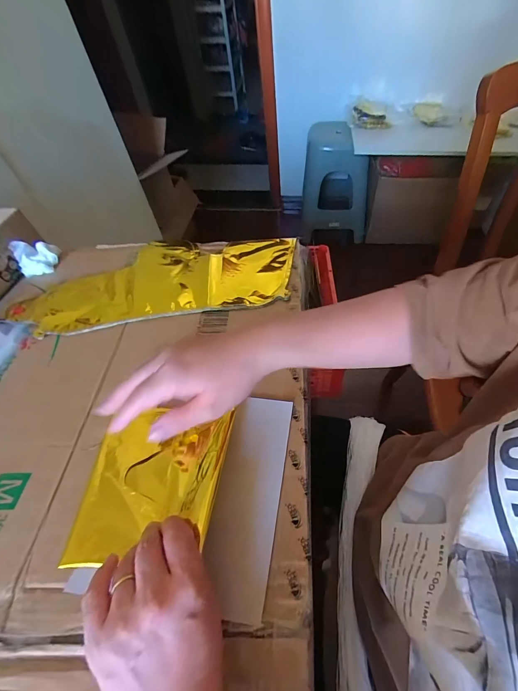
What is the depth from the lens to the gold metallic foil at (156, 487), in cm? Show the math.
Edge pixels: (59, 568), (233, 411)
Physical size across the line of sight ≈ 22.3 cm
Apparent size = sqrt((233 - 59)^2 + (568 - 411)^2) = 234 px
Focal length ≈ 300 px
Depth = focal length * physical size / apparent size = 300 * 22.3 / 234 = 28.6 cm
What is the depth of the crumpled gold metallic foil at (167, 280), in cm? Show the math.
Edge pixels: (13, 305), (293, 263)
Physical size across the line of sight ≈ 44.4 cm
Apparent size = sqrt((293 - 13)^2 + (305 - 263)^2) = 283 px
Depth = focal length * physical size / apparent size = 300 * 44.4 / 283 = 47.1 cm
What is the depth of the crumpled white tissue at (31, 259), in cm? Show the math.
Edge pixels: (10, 251), (60, 251)
Physical size across the line of sight ≈ 8.2 cm
Apparent size = 60 - 10 = 50 px
Depth = focal length * physical size / apparent size = 300 * 8.2 / 50 = 49.2 cm
